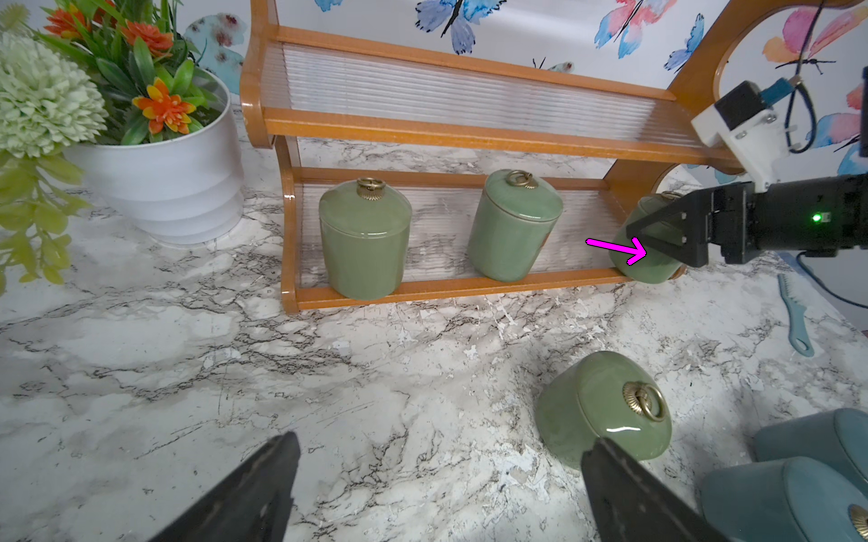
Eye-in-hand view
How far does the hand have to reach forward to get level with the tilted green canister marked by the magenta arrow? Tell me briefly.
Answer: About 0.254 m along the axis.
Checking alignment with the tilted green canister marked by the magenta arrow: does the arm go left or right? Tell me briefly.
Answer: Right, no doubt.
